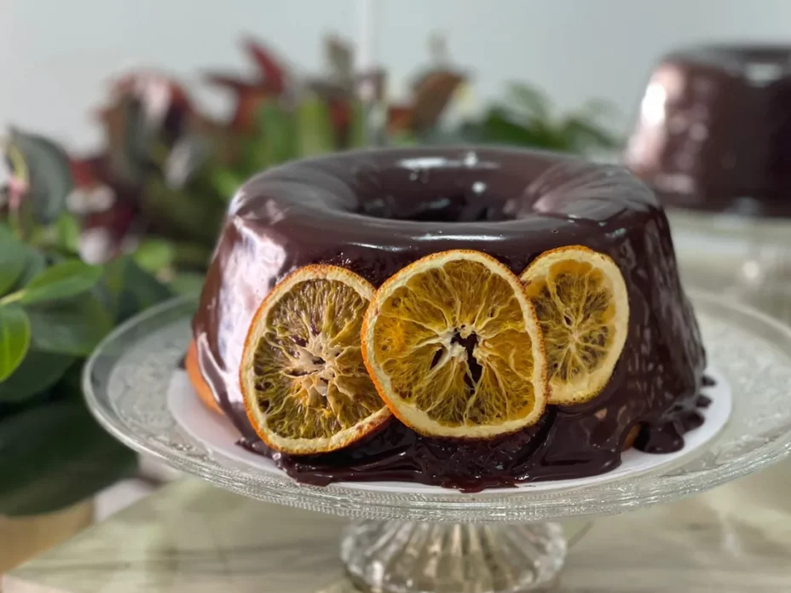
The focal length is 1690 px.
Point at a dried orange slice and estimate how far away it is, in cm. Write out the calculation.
Position in the image: (456, 348)
Endpoints: (400, 273), (516, 429)
Apparent size = √((516 - 400)² + (429 - 273)²) = 194 px
True size ≈ 7.2 cm
Distance from the camera = focal length × true size / apparent size = 1690 × 7.2 / 194 = 62.7 cm
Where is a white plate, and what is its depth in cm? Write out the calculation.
Position in the image: (629, 467)
Endpoints: (176, 419), (703, 445)
Apparent size = √((703 - 176)² + (445 - 419)²) = 528 px
True size ≈ 20.8 cm
Distance from the camera = focal length × true size / apparent size = 1690 × 20.8 / 528 = 66.6 cm
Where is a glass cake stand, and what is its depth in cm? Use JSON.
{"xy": [476, 523], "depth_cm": 62.8}
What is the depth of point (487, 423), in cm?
62.2
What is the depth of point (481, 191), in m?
0.741
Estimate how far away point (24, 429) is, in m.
0.727
